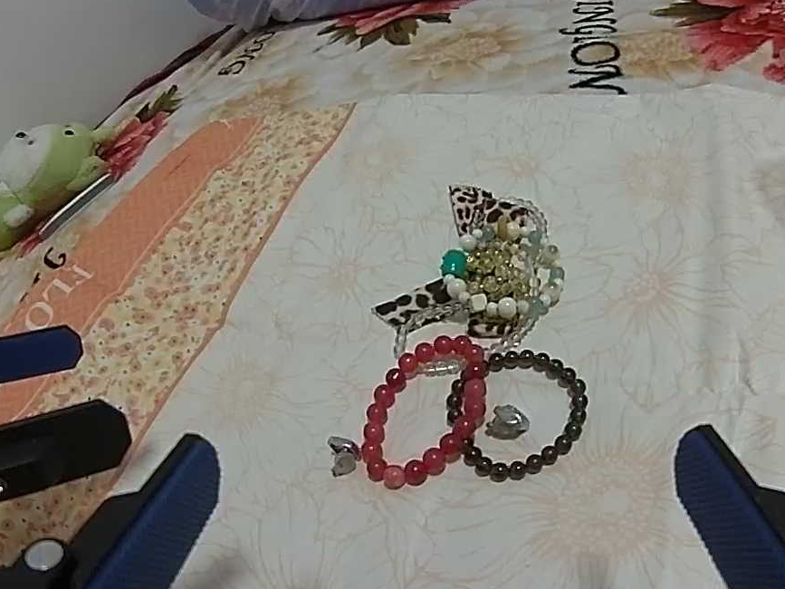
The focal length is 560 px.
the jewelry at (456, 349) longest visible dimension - 8.1 centimetres
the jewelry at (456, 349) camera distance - 27.0 centimetres
